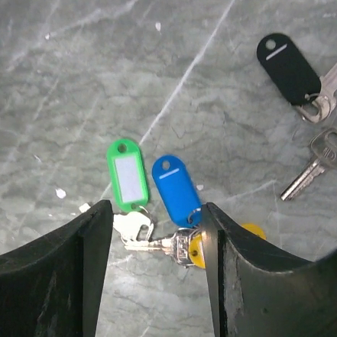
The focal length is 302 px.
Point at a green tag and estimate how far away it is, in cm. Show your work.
Location: (126, 173)
Opposite edges: (120, 139), (134, 208)
Size in the image = √((134 - 120)² + (208 - 139)²) = 70 px
Actual size ≈ 4.7 cm
Depth = focal length × actual size / size in the image = 302 × 4.7 / 70 = 20.3 cm
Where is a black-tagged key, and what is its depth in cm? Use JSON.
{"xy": [289, 58], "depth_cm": 17.9}
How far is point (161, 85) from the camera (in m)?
0.196
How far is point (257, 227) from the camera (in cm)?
18.8
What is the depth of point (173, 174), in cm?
19.3
